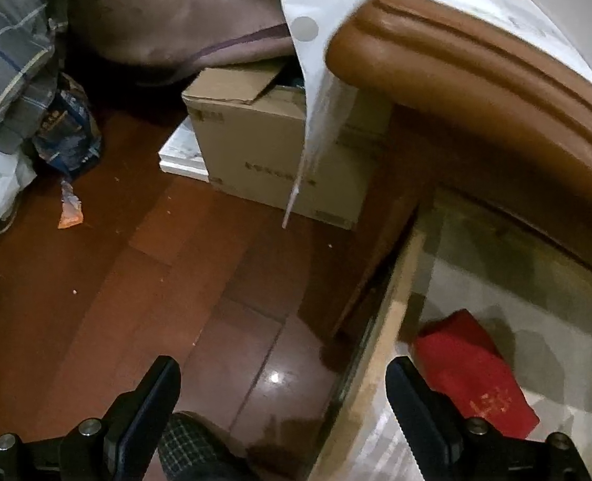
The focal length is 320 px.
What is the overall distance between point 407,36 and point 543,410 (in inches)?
12.89

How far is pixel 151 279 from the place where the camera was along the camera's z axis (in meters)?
0.54

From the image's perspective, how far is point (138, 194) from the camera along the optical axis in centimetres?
63.7

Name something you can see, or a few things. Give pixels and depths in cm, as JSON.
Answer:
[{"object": "floor", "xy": [127, 286], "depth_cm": 53.7}, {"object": "red garment", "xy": [474, 380], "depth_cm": 18.8}, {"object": "cardboard box", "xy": [279, 149], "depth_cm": 46.7}, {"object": "checked slipper", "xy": [190, 449], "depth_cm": 35.6}, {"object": "drawer", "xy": [369, 380], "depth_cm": 17.1}]

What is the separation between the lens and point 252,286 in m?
0.54

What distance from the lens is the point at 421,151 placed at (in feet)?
0.45

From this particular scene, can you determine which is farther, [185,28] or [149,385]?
[185,28]

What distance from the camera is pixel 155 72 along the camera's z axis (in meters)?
0.57

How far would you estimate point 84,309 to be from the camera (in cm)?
51.3

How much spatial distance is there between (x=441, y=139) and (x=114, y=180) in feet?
2.38

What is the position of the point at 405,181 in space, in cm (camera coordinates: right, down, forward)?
(5.6, -3.1, 15.9)

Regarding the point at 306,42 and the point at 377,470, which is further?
the point at 306,42

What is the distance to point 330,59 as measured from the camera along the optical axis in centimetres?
9.2

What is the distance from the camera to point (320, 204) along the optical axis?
55.6 centimetres

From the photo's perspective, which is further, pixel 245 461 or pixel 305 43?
pixel 245 461

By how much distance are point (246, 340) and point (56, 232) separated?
511 millimetres

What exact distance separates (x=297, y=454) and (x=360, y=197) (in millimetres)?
412

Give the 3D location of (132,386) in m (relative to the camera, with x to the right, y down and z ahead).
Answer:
(-0.273, 0.238, 0.453)
